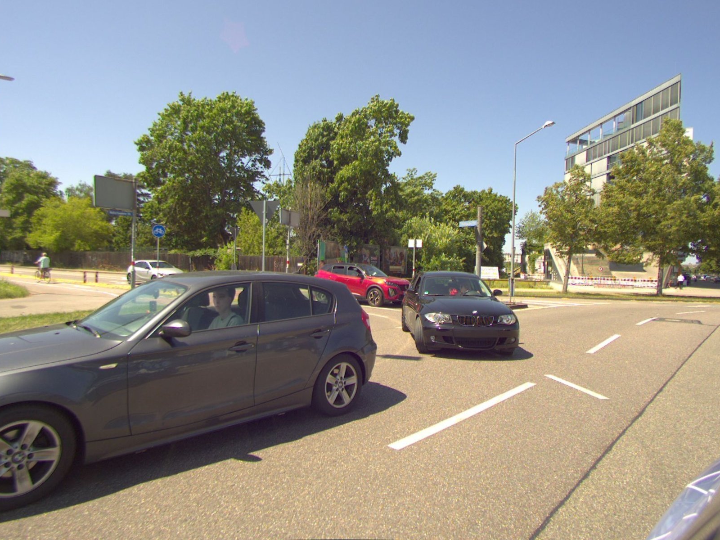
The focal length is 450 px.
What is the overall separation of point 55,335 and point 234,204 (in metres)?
50.7

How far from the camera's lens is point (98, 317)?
3.59 m

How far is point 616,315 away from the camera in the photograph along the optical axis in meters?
15.0

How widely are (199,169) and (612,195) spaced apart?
40.7 m

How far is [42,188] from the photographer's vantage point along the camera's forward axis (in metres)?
55.9

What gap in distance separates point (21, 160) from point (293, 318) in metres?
81.2

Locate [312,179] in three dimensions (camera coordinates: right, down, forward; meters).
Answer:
(-4.31, -7.85, 39.87)

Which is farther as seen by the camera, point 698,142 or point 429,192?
point 429,192

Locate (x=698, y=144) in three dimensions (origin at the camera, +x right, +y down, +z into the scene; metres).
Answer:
(25.14, -9.00, 34.11)

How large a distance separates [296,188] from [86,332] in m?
35.1

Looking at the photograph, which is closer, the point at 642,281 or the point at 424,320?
the point at 424,320

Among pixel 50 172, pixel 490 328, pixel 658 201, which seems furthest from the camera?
pixel 50 172

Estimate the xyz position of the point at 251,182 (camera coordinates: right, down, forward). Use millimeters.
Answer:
(-13939, -10828, 56529)

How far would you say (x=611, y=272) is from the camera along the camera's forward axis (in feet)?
197

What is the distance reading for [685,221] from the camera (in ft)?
118

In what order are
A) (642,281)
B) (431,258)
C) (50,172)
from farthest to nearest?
(50,172)
(642,281)
(431,258)

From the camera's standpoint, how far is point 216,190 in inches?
2234

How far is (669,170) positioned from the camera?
33776mm

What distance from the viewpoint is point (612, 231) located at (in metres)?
31.9

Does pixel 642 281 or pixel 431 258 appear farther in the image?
pixel 642 281

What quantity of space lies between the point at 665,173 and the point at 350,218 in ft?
76.8

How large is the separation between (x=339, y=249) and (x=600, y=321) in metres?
26.4

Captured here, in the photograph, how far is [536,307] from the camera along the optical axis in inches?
703
